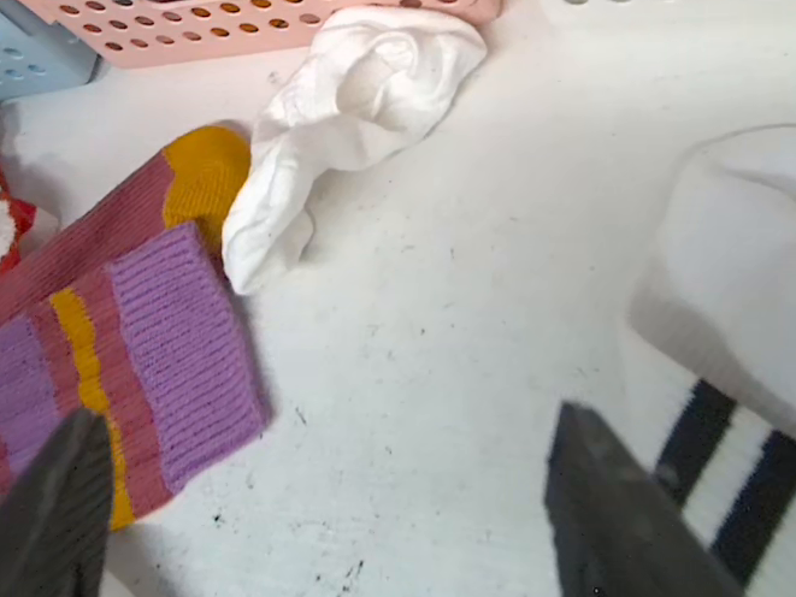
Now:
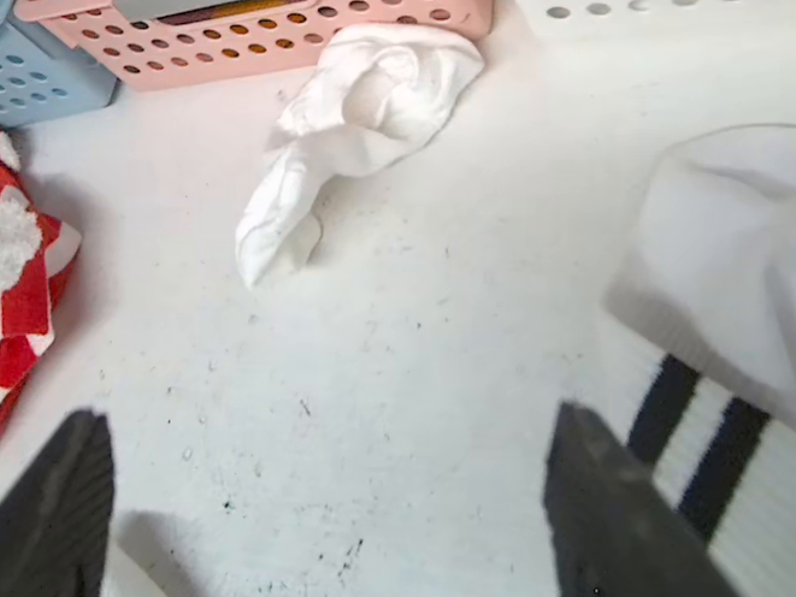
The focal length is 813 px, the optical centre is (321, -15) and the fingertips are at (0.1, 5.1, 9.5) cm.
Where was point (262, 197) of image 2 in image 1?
[251, 194]
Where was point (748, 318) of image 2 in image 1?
[786, 340]
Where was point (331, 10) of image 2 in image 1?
out of view
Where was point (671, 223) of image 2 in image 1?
[699, 231]
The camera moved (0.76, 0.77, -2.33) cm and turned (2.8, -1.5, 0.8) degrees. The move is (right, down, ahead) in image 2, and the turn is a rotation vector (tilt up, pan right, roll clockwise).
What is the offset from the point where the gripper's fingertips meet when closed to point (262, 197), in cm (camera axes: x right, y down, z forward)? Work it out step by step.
Match in image 1: (251, 194)
Lens distortion: small
Corrected for the turn = (251, 194) rotated by (-2.8, 1.5, -0.8) degrees = (275, 237)
Disparity in y = 237 - 197 = 40 px
Pixels from centre = 237 - (-15) = 252 px
Depth = (focal length * move down - pixels from centre * move ahead) / disparity = (813 * 0.77 - 252 * (-2.33)) / 40 = (626.01 - (-587.16)) / 40 = 1213.17 / 40 = 30.3 cm
Right of the camera ~ -2.2 cm
Down from the camera ~ 7.4 cm
From the fingertips = (right, down, depth) - fingertips = (-2.2, 7.4, 30.3) - (0.1, 5.1, 9.5) = (-2.3, 2.3, 20.8) cm
Would the fingertips close on that exact spot? no
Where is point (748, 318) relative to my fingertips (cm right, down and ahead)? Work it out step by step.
Match in image 1: (786, 340)
Lens distortion: small
Corrected for the turn = (786, 340) rotated by (-2.8, 1.5, -0.8) degrees = (831, 387)
Disparity in x = 831 - 748 = 83 px
Pixels from centre = 831 - 321 = 510 px
Depth = (focal length * move right - pixels from centre * move ahead) / disparity = (813 * 0.76 - 510 * (-2.33)) / 83 = (617.88 - (-1188.3)) / 83 = 1806.18 / 83 = 21.8 cm
Right of the camera ~ 11.5 cm
Down from the camera ~ 8.3 cm
From the fingertips = (right, down, depth) - fingertips = (11.5, 8.3, 21.8) - (0.1, 5.1, 9.5) = (11.4, 3.2, 12.3) cm
Would the fingertips close on that exact spot? no
